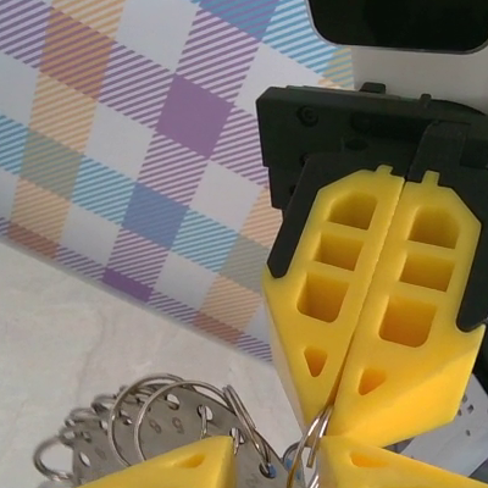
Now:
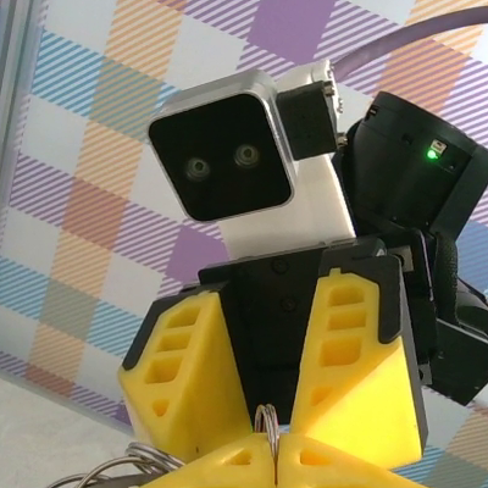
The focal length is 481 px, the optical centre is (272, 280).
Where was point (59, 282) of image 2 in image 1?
[39, 133]
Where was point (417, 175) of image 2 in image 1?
moved
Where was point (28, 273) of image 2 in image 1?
[4, 122]
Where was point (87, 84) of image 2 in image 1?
out of view
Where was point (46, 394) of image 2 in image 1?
[31, 253]
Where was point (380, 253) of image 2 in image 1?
moved
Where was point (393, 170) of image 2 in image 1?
moved
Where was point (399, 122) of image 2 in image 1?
moved
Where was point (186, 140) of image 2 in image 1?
moved
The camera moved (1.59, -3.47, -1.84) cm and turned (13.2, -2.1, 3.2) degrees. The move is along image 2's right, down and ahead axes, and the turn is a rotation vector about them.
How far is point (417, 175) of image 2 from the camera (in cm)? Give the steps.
Same point in image 1: it moved, so can't triangulate
Depth by eye: about 22.5 cm
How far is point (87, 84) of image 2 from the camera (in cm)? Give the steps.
Same point in image 1: out of view, so can't triangulate
Depth by eye: about 65.9 cm
